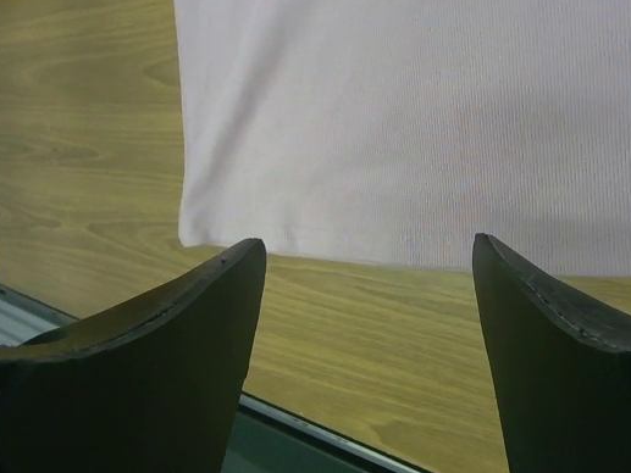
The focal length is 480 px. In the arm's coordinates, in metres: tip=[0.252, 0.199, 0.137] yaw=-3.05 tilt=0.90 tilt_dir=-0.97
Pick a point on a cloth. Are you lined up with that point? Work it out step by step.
Cloth: pixel (421, 70)
Spot straight below the gripper: (490, 199)
Error right in the image ≈ -0.035 m
Error up in the image ≈ 0.066 m
Image right, in the arm's axes = (cos(yaw), sin(yaw)) = (cos(-3.05), sin(-3.05)) = (-0.996, -0.091)
Image up, in the arm's axes = (-sin(yaw), cos(yaw)) = (0.091, -0.996)
Move = error right × image right + error up × image up = -0.035 × (-0.996, -0.091) + 0.066 × (0.091, -0.996) = (0.041, -0.063) m
New position = tip + move = (0.252, 0.199) + (0.041, -0.063) = (0.293, 0.136) m
Length of the move = √(0.041² + (-0.063)²) = 0.075 m
Lined up (within 0.02 m)? 0.075 ≥ 0.02, so no
